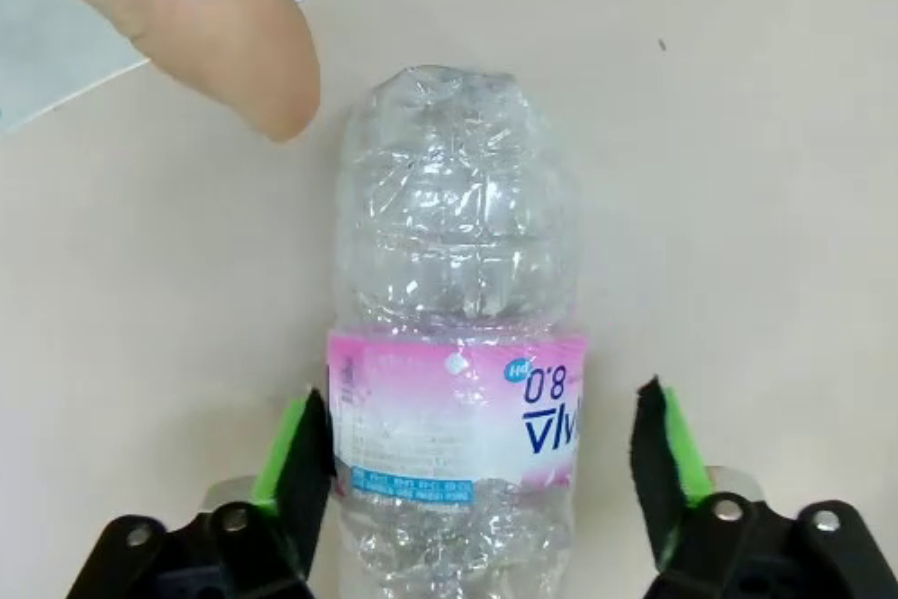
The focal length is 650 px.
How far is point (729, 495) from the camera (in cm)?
9.9
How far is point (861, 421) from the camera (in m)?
0.18
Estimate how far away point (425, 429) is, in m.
0.12
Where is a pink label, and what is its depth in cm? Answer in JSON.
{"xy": [454, 421], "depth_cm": 12.1}
